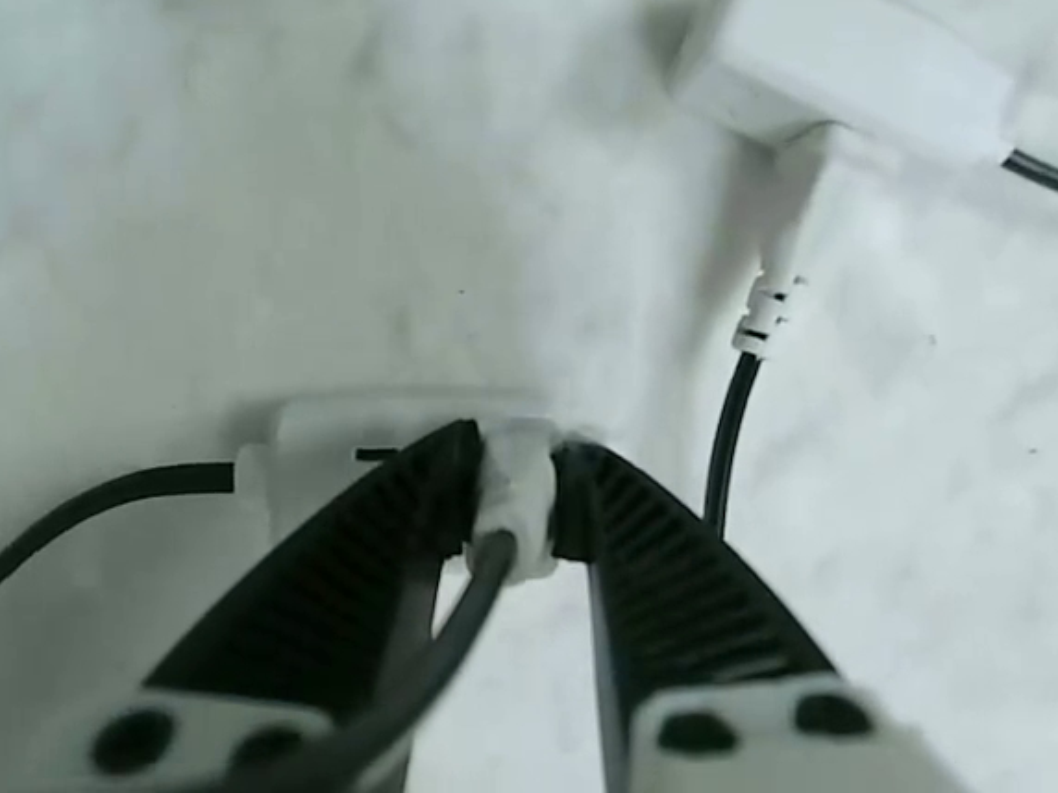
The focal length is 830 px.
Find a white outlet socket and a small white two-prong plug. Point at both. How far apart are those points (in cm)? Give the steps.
White outlet socket: at (348, 440), depth ≈ 15.3 cm
Small white two-prong plug: at (515, 494), depth ≈ 12.3 cm
Offset in the image plane ≈ 3.2 cm
Depth offset = 15.3 - 12.3 = 3.0 cm
Total distance = sqrt(offset in the image plane^2 + depth offset^2) = sqrt(3.2^2 + 3.0^2) = 4.4 cm
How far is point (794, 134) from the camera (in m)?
0.14
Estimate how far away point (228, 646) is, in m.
0.09
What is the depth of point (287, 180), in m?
0.15
